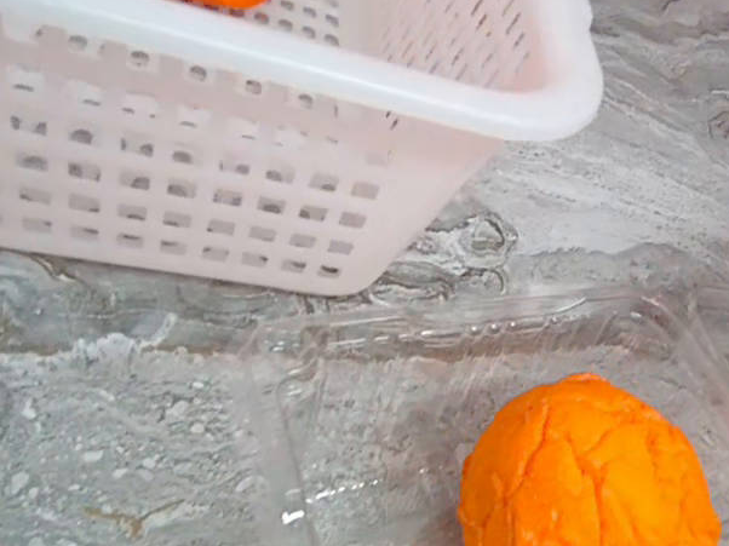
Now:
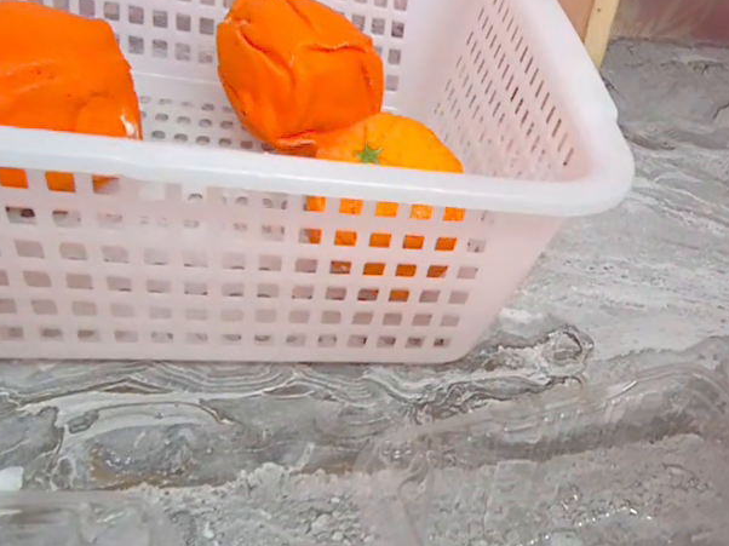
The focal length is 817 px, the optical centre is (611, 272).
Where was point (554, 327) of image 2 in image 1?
[474, 212]
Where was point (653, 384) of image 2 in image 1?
[580, 287]
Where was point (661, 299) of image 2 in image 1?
[595, 196]
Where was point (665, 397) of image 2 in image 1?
[592, 303]
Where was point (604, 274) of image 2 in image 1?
[534, 160]
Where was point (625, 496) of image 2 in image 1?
hidden
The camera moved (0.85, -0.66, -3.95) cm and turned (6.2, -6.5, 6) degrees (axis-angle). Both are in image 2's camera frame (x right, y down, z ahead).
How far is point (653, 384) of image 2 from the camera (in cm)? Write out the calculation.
In image 1: (580, 287)
Lens distortion: small, but non-square pixels can throw off triangulation
Depth ≈ 36.5 cm
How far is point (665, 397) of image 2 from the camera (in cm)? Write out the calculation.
In image 1: (592, 303)
Lens distortion: small, but non-square pixels can throw off triangulation
Depth ≈ 36.1 cm
